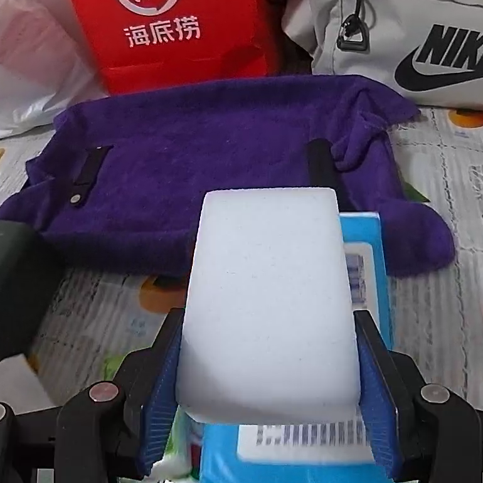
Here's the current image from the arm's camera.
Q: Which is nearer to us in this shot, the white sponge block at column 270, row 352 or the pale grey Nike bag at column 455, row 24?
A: white sponge block
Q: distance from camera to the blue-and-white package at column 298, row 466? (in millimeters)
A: 138
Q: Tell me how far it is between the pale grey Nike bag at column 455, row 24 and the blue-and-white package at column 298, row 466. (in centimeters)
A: 37.7
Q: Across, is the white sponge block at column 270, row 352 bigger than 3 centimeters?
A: Yes.
